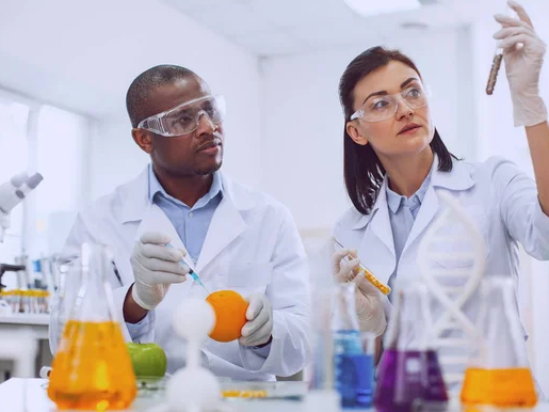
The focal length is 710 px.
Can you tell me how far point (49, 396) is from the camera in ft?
3.12

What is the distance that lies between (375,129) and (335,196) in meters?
3.93

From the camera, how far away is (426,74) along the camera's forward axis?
5.56 meters

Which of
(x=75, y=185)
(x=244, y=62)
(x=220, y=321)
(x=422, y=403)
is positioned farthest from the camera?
(x=244, y=62)

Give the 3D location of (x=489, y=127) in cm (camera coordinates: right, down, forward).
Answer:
(159, -58, 519)

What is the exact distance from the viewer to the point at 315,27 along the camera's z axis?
5.45 m

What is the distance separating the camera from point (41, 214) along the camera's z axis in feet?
14.8

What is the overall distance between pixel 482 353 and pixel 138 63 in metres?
4.11

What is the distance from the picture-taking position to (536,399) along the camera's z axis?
32.1 inches

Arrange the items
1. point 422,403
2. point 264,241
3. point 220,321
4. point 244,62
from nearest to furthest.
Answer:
point 422,403, point 220,321, point 264,241, point 244,62

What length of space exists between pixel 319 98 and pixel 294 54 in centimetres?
46

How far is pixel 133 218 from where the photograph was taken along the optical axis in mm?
1979

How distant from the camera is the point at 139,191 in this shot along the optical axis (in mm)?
2064

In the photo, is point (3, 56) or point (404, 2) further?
point (404, 2)

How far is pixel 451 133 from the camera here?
5384mm

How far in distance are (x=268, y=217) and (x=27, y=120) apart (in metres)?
2.93

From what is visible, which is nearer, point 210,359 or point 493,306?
point 493,306

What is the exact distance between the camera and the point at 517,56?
49.5 inches

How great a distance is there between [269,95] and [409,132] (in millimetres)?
4488

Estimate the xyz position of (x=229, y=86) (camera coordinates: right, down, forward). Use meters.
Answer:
(-0.36, -0.95, 5.66)

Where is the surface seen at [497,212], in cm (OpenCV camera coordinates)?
(54, 2, 169)

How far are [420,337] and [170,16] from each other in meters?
4.55

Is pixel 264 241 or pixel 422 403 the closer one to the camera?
pixel 422 403
